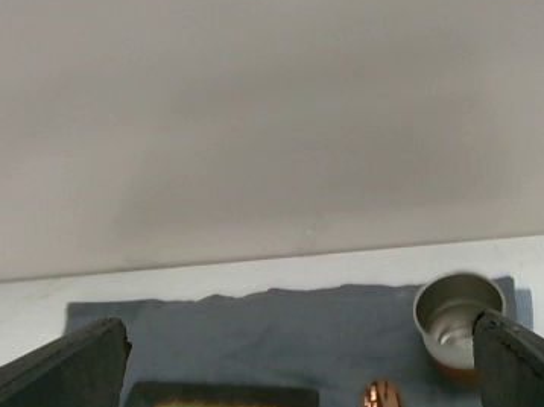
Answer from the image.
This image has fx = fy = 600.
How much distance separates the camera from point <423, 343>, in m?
0.554m.

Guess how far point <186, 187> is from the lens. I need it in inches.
26.0in.

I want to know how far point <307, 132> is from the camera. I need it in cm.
58.1cm.

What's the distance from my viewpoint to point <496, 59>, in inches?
19.4in.

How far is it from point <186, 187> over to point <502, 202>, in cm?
33.3cm.

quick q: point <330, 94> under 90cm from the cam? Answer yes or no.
Yes.

